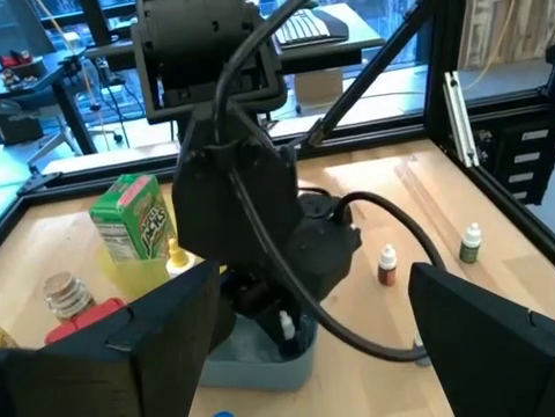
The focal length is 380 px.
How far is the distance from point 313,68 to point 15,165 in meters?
2.936

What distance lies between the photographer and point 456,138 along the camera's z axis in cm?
59.3

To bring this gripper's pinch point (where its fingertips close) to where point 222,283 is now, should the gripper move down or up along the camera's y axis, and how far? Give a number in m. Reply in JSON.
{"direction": "down", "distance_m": 0.035}

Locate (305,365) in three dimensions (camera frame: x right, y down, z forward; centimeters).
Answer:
(2.3, 12.6, 29.9)

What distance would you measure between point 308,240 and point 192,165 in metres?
0.109

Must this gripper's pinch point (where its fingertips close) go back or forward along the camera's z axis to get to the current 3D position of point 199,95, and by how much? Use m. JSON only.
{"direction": "forward", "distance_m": 0.110}

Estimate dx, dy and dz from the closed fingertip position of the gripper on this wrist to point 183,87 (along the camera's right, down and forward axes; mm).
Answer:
(-67, -93, 117)

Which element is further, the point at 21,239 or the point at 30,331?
the point at 21,239

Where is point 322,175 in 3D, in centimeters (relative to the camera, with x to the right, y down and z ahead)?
(7.2, -5.3, 60.7)

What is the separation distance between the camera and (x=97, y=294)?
0.457 meters

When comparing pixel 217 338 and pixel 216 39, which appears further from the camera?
pixel 217 338

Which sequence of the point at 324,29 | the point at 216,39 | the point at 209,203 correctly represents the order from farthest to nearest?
the point at 324,29
the point at 216,39
the point at 209,203

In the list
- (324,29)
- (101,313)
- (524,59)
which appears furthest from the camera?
(524,59)

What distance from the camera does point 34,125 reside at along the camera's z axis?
10.257 ft

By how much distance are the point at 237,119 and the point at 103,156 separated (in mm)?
675

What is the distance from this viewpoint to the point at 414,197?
0.527 m

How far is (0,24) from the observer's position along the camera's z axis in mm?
2636

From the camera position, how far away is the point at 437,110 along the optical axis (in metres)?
0.627

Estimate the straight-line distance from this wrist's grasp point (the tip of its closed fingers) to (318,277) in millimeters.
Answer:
131

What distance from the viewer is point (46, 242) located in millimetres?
562

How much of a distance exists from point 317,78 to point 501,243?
241.4cm

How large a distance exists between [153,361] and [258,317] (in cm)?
22.5

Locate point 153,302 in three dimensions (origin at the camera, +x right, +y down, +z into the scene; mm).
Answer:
(-25, 19, 76)

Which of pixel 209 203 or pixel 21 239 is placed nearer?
pixel 209 203

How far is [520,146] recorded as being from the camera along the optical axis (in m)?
0.664

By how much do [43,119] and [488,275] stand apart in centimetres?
369.0

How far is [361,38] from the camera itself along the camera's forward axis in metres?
0.998
